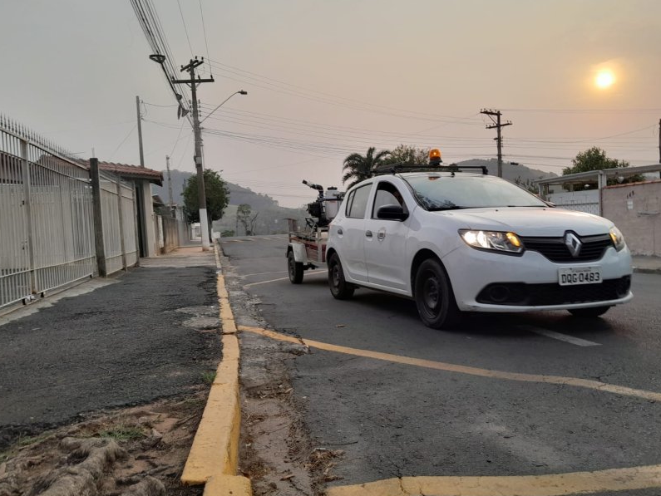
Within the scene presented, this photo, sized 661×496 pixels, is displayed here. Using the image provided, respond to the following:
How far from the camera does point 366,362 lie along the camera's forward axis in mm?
4591

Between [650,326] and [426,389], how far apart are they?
3.04m

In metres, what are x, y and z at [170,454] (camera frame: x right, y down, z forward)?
(-0.80, 1.03, 2.75)

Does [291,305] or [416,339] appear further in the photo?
[291,305]

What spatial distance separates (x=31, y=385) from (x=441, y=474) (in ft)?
9.71

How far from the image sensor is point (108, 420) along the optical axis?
3.21 m

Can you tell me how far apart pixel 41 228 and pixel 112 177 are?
5.60m

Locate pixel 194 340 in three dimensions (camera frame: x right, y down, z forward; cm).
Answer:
(-132, 89, 534)

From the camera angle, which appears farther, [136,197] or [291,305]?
[136,197]

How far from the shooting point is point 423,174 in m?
6.72

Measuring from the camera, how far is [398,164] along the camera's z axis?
743cm

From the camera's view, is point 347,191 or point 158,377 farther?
point 347,191

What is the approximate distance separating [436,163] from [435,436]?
17.4 ft

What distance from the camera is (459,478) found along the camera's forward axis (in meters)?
2.55

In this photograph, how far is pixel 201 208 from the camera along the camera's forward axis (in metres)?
26.9

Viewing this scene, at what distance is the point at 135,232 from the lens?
55.8 ft

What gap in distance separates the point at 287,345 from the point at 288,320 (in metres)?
1.46

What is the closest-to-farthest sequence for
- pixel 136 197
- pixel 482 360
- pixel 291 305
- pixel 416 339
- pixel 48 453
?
pixel 48 453 → pixel 482 360 → pixel 416 339 → pixel 291 305 → pixel 136 197

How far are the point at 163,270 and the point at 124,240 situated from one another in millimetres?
1337

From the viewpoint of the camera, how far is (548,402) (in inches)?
137

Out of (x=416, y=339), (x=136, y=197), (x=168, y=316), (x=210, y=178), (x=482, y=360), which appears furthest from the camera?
(x=210, y=178)

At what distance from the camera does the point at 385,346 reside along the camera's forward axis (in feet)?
16.9

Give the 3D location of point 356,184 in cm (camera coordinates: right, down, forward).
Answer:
(37, -92, 798)
